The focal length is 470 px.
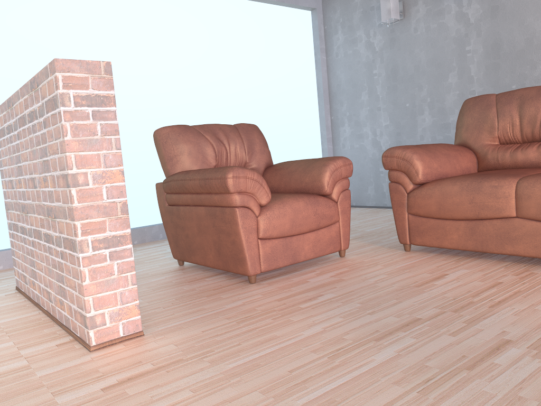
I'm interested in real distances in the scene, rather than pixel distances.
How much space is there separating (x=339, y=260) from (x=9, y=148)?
1.93m

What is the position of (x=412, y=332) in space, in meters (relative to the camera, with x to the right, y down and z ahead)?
(0.50, 0.45, 1.64)

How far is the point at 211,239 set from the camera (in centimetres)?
263

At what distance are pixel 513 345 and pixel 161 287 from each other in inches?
68.5

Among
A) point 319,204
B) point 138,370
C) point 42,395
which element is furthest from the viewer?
point 319,204

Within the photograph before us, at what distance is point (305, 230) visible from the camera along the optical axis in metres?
2.66

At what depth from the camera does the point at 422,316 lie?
5.84ft

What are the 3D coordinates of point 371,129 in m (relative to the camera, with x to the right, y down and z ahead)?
(1.11, -0.81, 5.16)

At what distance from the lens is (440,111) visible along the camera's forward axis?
448 centimetres

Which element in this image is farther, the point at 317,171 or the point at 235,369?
the point at 317,171

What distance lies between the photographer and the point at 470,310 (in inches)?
71.2

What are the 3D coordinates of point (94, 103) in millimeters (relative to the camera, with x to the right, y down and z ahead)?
(-642, -362, 1713)

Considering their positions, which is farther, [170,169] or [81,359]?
[170,169]

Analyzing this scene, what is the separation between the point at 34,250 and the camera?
229 cm

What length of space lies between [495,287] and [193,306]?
1.35m

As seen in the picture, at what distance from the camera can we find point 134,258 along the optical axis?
11.4 feet

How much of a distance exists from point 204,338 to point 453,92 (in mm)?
3595

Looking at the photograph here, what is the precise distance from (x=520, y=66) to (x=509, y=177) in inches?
77.2

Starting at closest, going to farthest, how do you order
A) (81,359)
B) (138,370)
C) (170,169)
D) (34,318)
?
(138,370), (81,359), (34,318), (170,169)

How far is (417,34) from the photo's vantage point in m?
4.57

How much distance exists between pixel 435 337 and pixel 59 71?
62.4 inches

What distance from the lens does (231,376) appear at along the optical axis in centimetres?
142

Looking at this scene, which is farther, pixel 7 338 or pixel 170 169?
pixel 170 169
